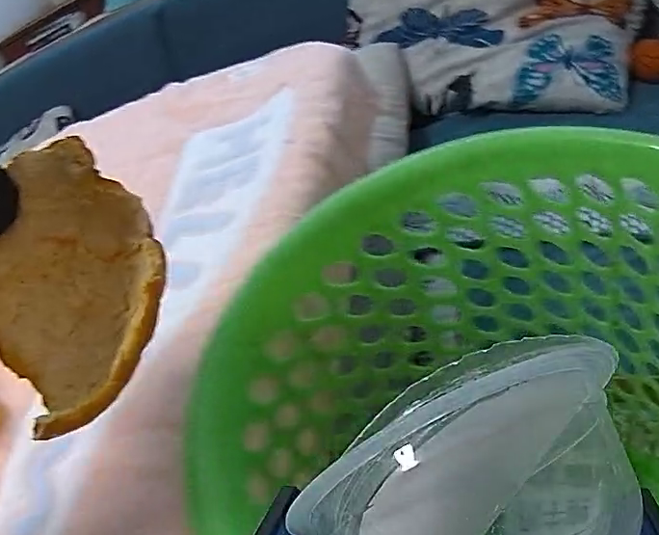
Need depth of the spot at pixel (413, 121) from the camera. [cm] Roughly is fine. Digits only. -> 106
Depth estimate for the spot at pixel (24, 351), please. [cm] Roughly is fine. Digits only. -> 14
What's the camera's distance to the spot at pixel (106, 126)? [cm] Roughly is fine. Digits only. -> 60
Work out how far the spot at pixel (239, 183) is from the camera's viewpoint. [cm] Roughly is fine. Digits only. -> 37
Would you say the spot at pixel (586, 294) is behind the spot at pixel (497, 93), depth-wise, from the camera's view? Write 1 for yes and 0 for no. -> 0
